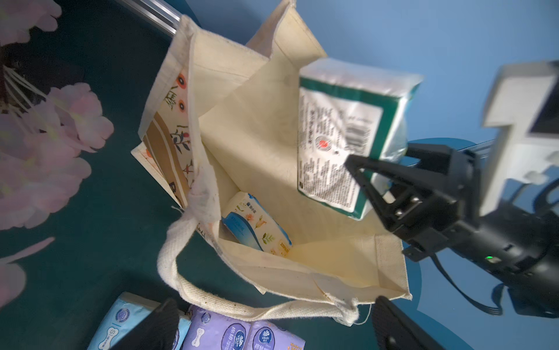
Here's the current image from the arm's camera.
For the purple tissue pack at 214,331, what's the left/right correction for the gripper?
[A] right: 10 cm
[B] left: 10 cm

[B]

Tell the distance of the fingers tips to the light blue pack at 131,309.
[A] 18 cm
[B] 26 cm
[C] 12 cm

[B]

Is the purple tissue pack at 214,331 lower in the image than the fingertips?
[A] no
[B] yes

[B]

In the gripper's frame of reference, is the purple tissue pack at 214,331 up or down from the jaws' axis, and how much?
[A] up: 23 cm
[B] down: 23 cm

[B]

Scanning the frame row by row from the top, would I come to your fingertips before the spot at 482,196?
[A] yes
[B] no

[B]

